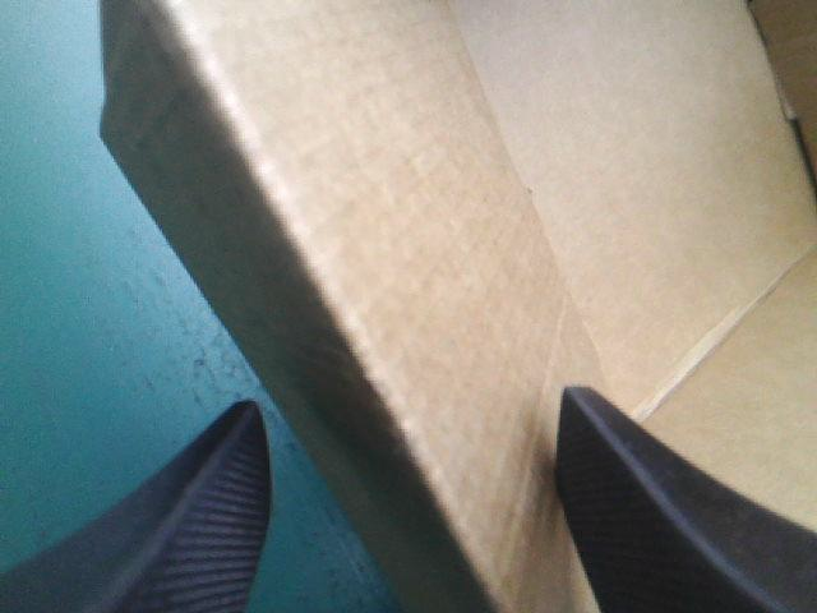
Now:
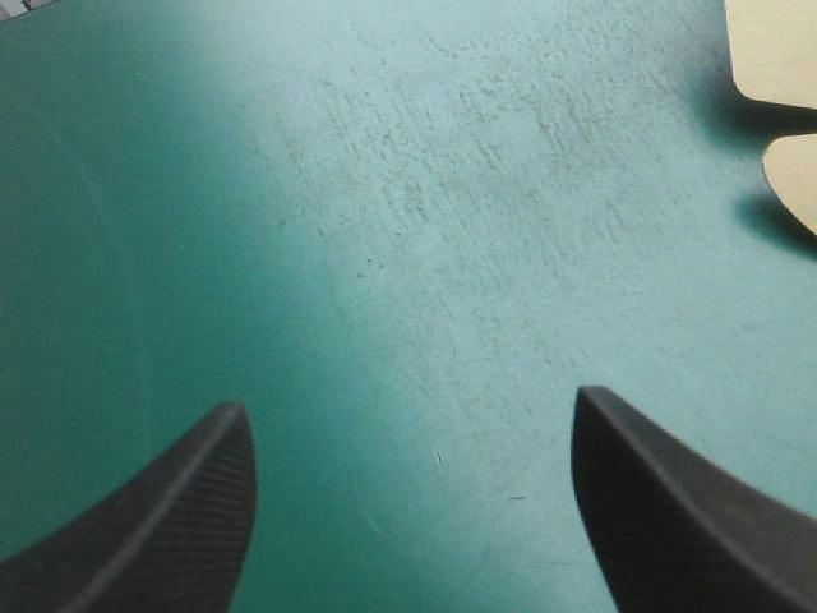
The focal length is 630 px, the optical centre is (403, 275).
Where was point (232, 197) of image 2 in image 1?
out of view
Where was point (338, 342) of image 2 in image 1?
out of view
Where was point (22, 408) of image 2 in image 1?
out of view
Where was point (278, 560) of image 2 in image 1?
out of view
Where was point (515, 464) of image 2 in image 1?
out of view
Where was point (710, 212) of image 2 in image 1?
hidden
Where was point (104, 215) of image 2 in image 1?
out of view
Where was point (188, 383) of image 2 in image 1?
out of view
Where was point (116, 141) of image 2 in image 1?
out of view
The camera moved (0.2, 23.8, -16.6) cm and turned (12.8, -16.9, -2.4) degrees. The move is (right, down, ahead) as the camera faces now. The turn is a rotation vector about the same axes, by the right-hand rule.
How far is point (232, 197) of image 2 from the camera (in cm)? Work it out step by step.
Match in image 1: out of view, so can't triangulate
Depth ≈ 50.4 cm
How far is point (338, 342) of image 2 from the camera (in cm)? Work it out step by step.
Match in image 1: out of view, so can't triangulate
Depth ≈ 43.4 cm
